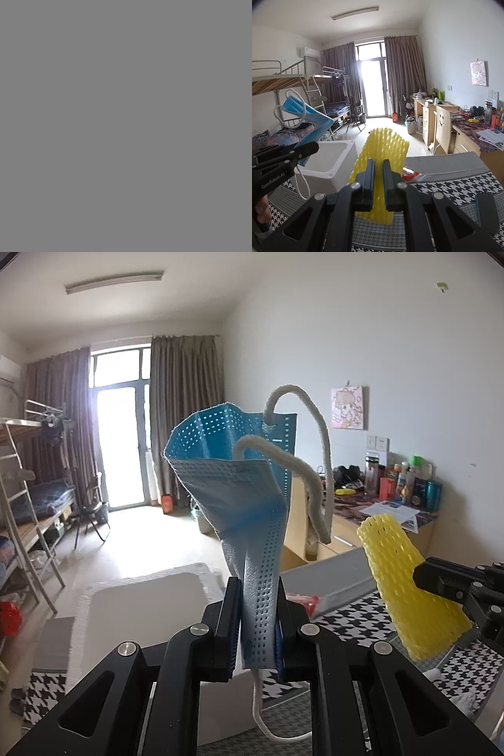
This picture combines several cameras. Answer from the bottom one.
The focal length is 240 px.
Query: How far is the white foam box at [143, 601] from where the picture was taken? Round it.
Result: 0.26 m
Query: For this image, determine the depth of the sleeve at [407, 585]. Round it.
Result: 0.13 m
Query: how far away is the white foam box at [143, 601] from the sleeve at [407, 585]
Round it.
Result: 0.28 m
Query: How much distance separates the camera from the point at [208, 402]? Round it.
Result: 3.49 m
